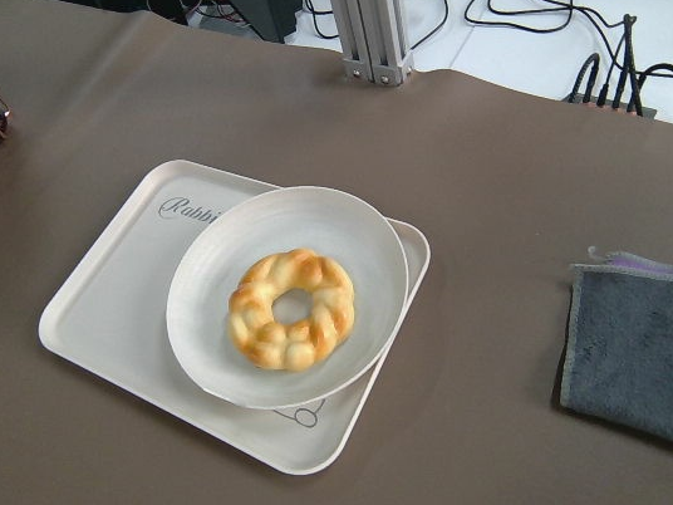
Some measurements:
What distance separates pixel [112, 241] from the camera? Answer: The depth is 56.1 cm.
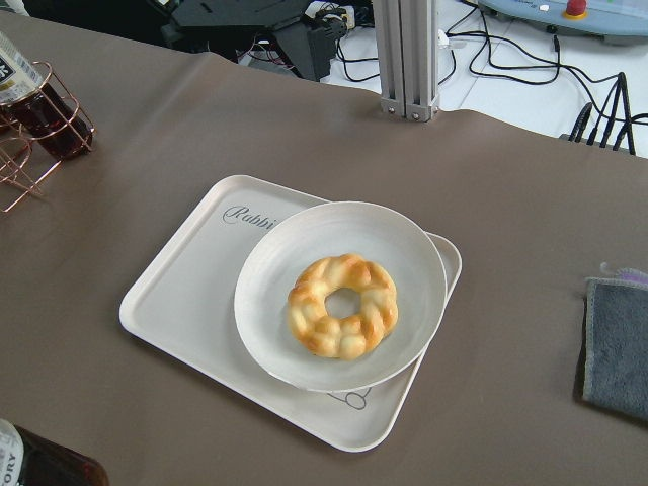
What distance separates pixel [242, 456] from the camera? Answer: The depth is 39.4 cm.
